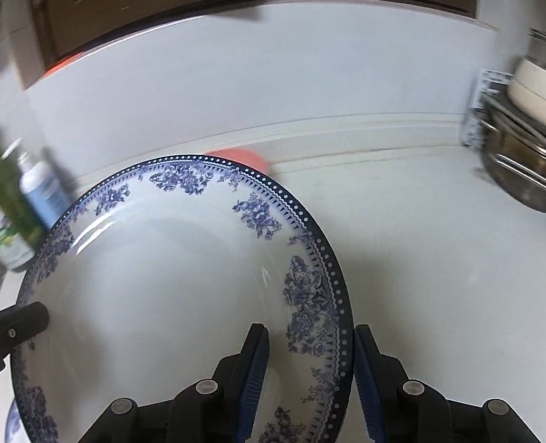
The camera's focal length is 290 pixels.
Estimate the distance from the camera to the point at column 102, row 139. Tell me briefly. -> Estimated at 0.375 metres.
If you measured from the camera, how much farther would the point at column 182, row 124 be than the plate at pixel column 172, row 307? Tell me briefly. -> by 0.258 metres
